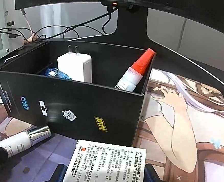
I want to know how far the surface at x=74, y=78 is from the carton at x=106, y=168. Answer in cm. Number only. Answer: 14.8
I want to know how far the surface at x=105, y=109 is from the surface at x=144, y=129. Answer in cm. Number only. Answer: 8.0
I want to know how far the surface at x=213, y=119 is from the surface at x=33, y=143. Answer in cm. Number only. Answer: 25.1
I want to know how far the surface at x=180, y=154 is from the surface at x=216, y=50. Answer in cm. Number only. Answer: 44.4
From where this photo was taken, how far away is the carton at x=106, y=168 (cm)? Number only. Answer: 9.9
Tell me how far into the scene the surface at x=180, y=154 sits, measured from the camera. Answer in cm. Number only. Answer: 15.3
